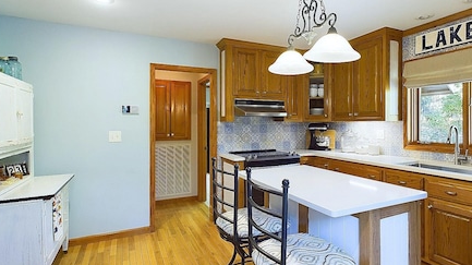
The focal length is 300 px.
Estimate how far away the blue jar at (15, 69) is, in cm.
259.2
